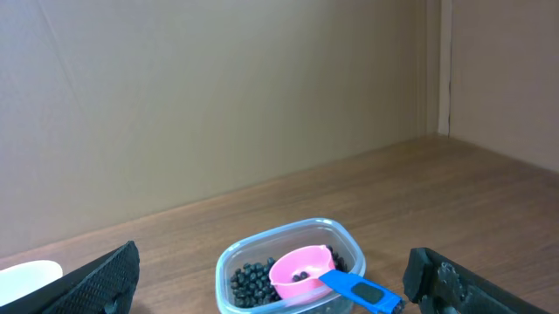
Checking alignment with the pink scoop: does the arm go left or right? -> right
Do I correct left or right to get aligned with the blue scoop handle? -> right
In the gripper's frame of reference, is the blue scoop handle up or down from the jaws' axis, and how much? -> down 4.8 inches
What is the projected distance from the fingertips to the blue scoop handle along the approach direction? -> approx. 3.2 inches
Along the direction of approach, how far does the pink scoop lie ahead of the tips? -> approx. 7.6 inches
